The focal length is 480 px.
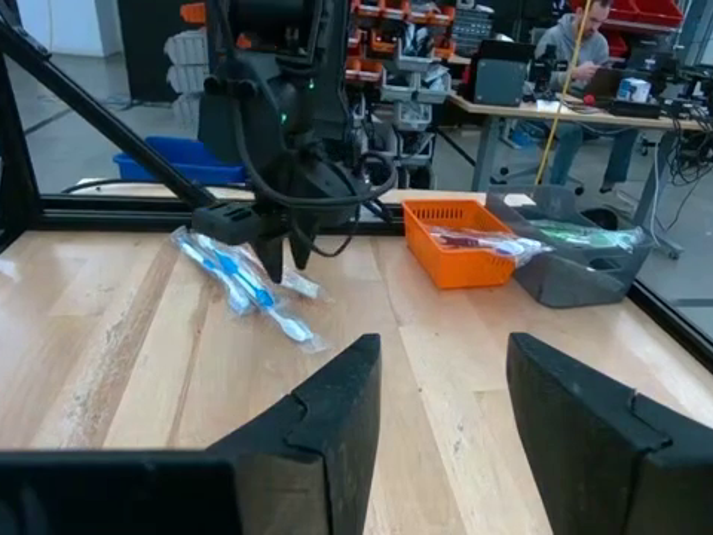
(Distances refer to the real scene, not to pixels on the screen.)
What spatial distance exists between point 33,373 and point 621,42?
435.5 cm

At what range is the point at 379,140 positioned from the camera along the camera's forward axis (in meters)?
2.316

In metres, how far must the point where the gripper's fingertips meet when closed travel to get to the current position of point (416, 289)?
0.446

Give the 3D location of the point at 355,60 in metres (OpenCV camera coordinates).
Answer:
(0.001, -0.913, 2.119)

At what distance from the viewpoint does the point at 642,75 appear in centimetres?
249.1

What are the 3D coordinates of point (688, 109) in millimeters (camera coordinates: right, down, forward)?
(1775, -847, 2408)

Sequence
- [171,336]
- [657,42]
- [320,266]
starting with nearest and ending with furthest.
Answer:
[171,336]
[320,266]
[657,42]

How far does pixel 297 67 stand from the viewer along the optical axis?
1.225 feet

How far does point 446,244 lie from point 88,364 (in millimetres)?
374

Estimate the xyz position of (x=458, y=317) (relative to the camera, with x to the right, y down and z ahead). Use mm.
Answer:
(110, 53, 506)

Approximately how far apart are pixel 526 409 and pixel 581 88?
2.831 meters

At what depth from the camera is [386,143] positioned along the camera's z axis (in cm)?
230.9

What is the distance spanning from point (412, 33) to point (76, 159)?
2.341 meters

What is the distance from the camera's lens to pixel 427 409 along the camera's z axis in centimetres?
38.6

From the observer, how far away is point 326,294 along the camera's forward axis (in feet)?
1.735

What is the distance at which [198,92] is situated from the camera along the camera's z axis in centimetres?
258.3

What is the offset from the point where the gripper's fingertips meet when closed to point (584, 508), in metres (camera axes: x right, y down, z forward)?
(0.015, 0.017, -0.039)

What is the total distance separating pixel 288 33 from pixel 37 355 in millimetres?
334

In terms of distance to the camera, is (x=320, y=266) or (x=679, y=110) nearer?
(x=320, y=266)

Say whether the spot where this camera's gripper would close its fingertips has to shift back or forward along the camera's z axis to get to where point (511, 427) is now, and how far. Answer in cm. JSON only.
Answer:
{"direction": "forward", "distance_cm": 26.5}

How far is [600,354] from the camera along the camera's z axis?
46.3 cm

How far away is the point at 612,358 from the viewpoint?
0.457 meters

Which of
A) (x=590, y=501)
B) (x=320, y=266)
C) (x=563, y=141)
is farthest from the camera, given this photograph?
(x=563, y=141)

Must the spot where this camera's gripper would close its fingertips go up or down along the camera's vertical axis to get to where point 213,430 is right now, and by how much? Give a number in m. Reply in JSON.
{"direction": "down", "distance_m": 0.099}

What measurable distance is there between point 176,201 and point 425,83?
1.746 meters

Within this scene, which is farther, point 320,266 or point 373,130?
point 373,130

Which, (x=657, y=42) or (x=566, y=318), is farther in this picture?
(x=657, y=42)
